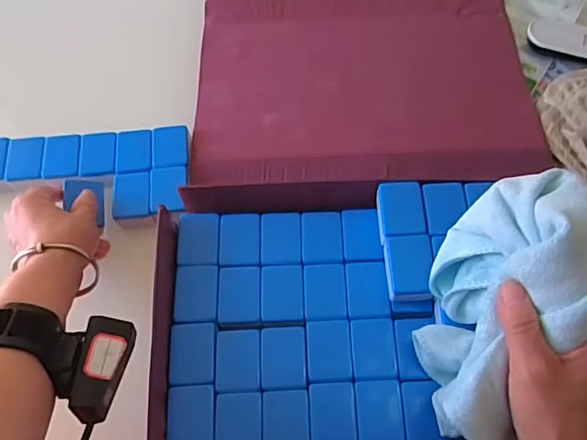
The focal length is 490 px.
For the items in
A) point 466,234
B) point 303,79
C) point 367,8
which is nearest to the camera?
point 466,234

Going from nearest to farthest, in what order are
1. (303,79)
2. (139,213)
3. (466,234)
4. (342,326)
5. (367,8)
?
(466,234)
(342,326)
(139,213)
(303,79)
(367,8)

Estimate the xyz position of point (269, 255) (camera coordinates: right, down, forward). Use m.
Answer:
(-0.019, 0.032, 0.424)

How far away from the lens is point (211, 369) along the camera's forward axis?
1.249ft

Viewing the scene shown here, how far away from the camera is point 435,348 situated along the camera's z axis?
343 millimetres

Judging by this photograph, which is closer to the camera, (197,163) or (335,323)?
(335,323)

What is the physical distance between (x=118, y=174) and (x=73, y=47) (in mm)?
376

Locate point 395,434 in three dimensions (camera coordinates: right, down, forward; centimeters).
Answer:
(7.7, 16.2, 34.8)

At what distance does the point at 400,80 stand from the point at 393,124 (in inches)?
2.60

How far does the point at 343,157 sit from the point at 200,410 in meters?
0.285

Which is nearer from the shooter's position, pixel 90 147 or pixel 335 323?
pixel 335 323

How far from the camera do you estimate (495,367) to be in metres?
0.284

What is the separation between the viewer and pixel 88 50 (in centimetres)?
78.8

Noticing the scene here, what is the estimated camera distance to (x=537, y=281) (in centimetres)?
27.3

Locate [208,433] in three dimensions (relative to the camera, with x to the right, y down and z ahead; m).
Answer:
(-0.063, 0.162, 0.357)

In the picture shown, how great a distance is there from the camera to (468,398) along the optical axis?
0.283 metres

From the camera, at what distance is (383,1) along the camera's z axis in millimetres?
635

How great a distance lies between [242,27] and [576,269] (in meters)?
0.485

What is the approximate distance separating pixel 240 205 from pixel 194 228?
0.045 meters

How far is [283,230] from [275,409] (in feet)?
0.502

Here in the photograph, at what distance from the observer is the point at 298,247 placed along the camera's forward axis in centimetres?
42.7

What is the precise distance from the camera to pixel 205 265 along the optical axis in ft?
1.385

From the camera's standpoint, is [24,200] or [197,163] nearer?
[24,200]
